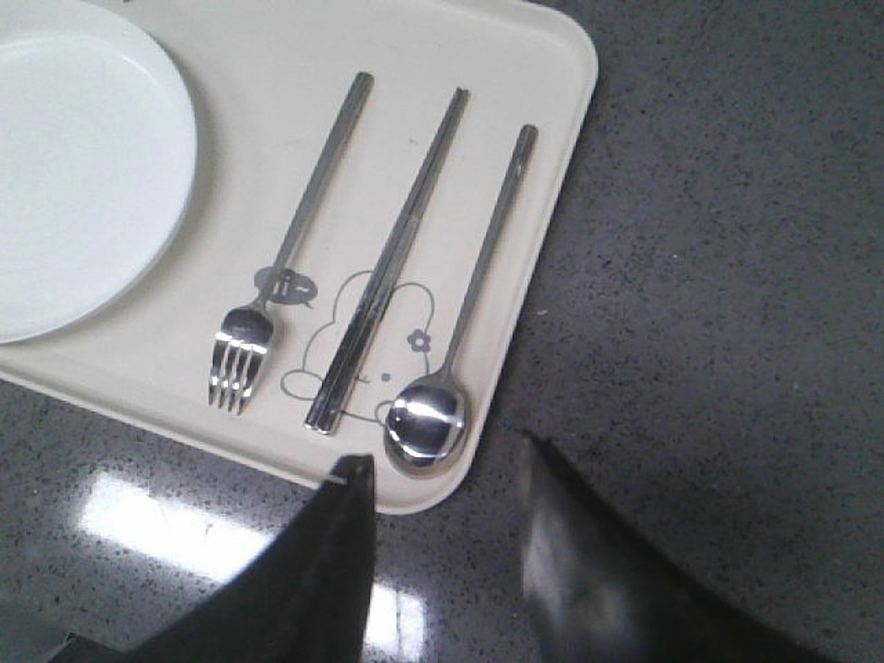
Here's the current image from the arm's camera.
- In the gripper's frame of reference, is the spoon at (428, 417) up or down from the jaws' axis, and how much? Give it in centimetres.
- down by 8.0 centimetres
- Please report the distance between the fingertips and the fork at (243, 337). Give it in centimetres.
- ~21.7 centimetres
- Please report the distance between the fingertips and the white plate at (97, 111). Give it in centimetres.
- ~33.0 centimetres
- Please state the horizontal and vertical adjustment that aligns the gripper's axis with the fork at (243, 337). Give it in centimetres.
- left by 9.3 centimetres, down by 4.8 centimetres
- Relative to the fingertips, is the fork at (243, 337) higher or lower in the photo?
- higher
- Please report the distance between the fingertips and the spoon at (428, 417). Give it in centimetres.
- ~19.0 centimetres
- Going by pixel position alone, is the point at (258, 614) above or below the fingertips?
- below
